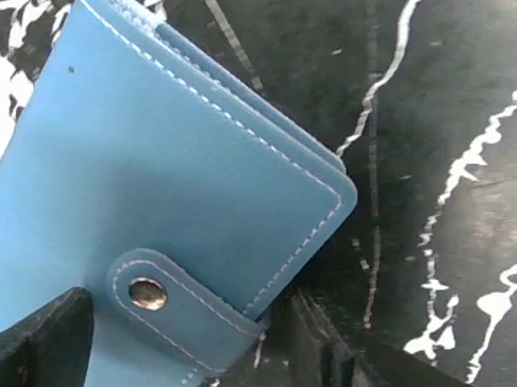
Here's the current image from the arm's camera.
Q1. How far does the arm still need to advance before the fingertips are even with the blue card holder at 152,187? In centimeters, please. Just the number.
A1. 1.0

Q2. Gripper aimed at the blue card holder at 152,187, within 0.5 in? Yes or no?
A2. no

